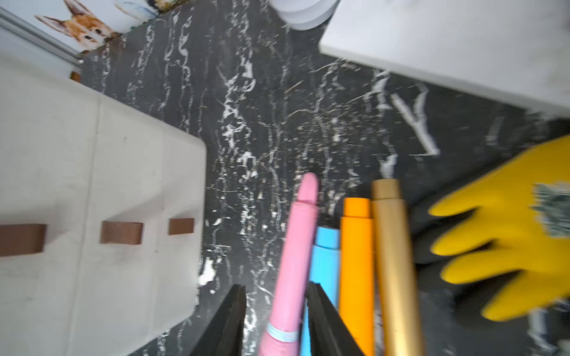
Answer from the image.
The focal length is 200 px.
depth of the point at <373, 165>
Answer: 239 mm
Report the depth value at the point at <435, 180>.
Answer: 213 mm
Check: the point at <490, 334> nearer than 400 mm to camera? Write 1 for yes and 0 for no.
Answer: 1
